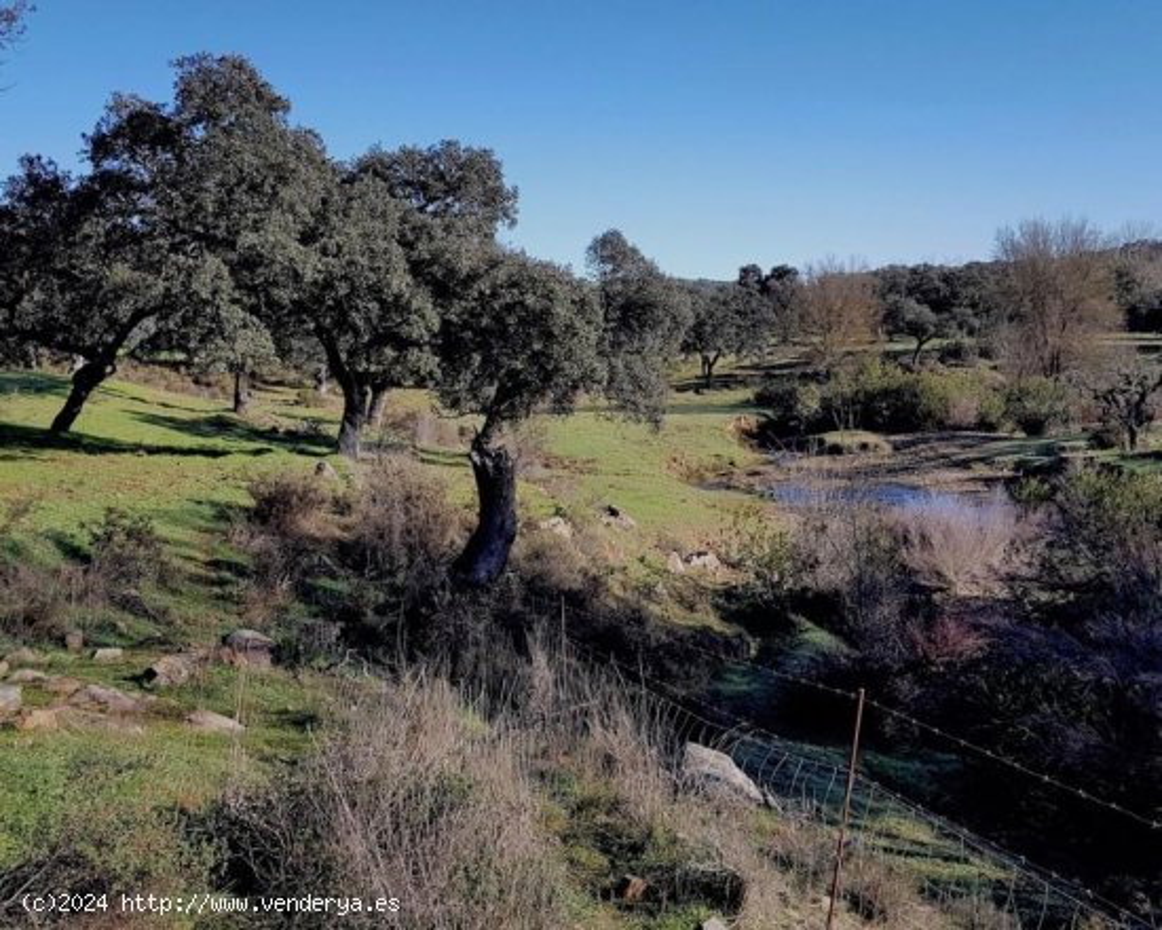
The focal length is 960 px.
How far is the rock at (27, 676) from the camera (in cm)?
717.0
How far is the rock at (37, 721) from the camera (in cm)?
593.8
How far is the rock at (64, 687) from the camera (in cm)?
703.5
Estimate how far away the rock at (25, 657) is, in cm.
795.3
